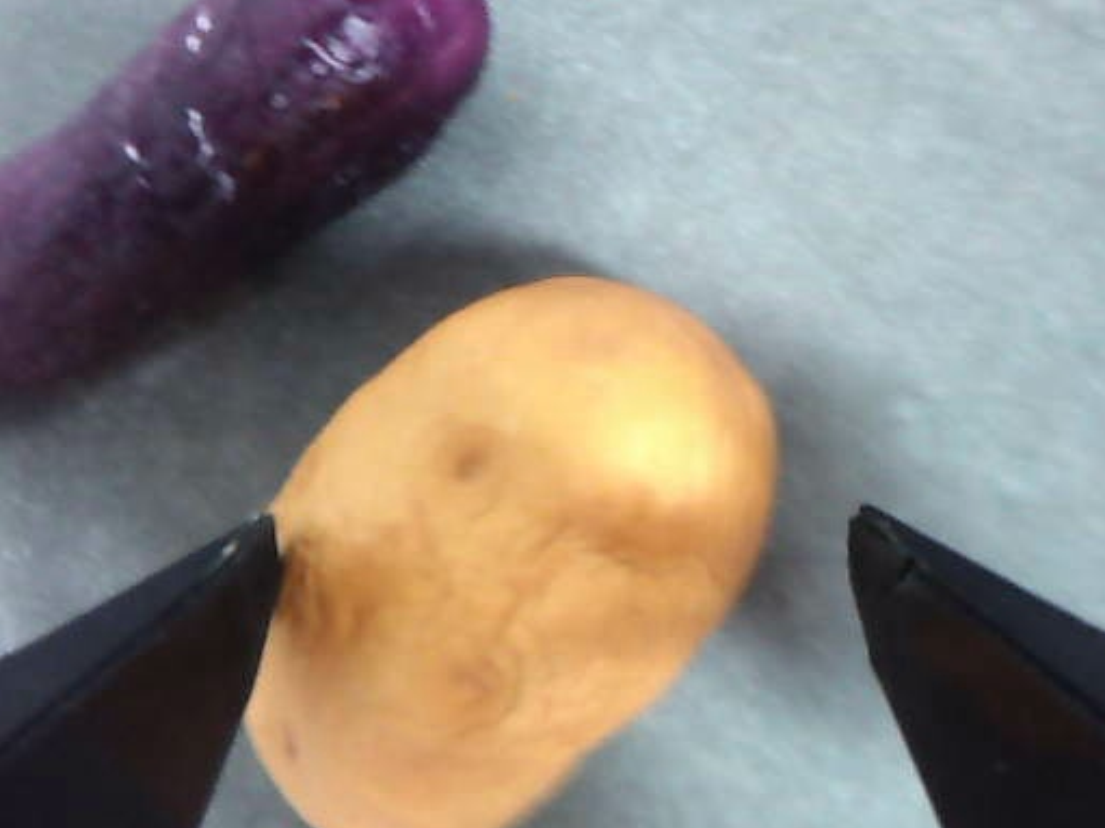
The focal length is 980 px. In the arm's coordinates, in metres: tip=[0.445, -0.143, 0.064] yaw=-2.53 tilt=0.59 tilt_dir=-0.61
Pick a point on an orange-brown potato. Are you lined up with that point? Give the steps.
Orange-brown potato: pixel (530, 537)
Where the gripper would land: (567, 543)
Error right in the image ≈ -0.004 m
Error up in the image ≈ 0.001 m
Image right, in the arm's axes = (cos(yaw), sin(yaw)) = (cos(-2.53), sin(-2.53)) = (-0.819, -0.574)
Image up, in the arm's axes = (-sin(yaw), cos(yaw)) = (0.574, -0.819)
Move = error right × image right + error up × image up = -0.004 × (-0.819, -0.574) + 0.001 × (0.574, -0.819) = (0.004, 0.001) m
Target = tip + move = (0.445, -0.143) + (0.004, 0.001) = (0.449, -0.142) m
Length of the move = √(0.004² + 0.001²) = 0.004 m
Lined up (within 0.02 m)? 0.004 < 0.02, so yes
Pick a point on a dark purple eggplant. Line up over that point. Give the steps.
Dark purple eggplant: pixel (163, 174)
Where the gripper would land: (567, 543)
Error right in the image ≈ -0.072 m
Error up in the image ≈ 0.063 m
Image right, in the arm's axes = (cos(yaw), sin(yaw)) = (cos(-2.53), sin(-2.53)) = (-0.819, -0.574)
Image up, in the arm's axes = (-sin(yaw), cos(yaw)) = (0.574, -0.819)
Move = error right × image right + error up × image up = -0.072 × (-0.819, -0.574) + 0.063 × (0.574, -0.819) = (0.095, -0.010) m
Target = tip + move = (0.445, -0.143) + (0.095, -0.010) = (0.540, -0.153) m
Length of the move = √(0.095² + (-0.010)²) = 0.096 m
Lined up already (within 0.02 m)? 0.096 ≥ 0.02, so no
